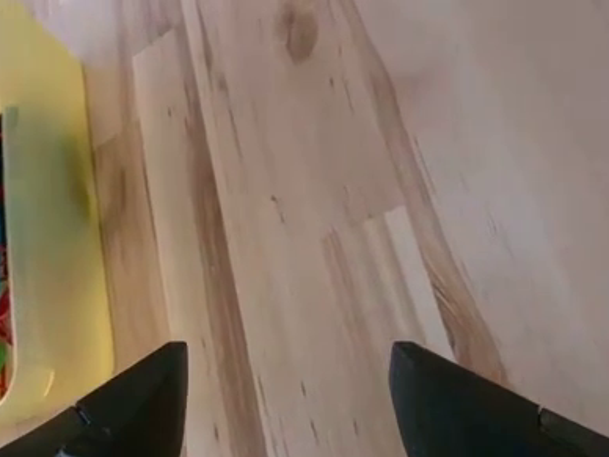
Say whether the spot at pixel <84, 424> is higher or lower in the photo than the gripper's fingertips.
Lower
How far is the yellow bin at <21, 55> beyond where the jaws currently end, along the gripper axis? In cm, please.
~21.7 cm
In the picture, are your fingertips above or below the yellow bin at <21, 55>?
Below
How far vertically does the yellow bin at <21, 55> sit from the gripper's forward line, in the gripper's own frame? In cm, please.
Up by 7.8 cm
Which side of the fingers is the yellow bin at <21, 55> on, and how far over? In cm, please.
Left by 14.3 cm
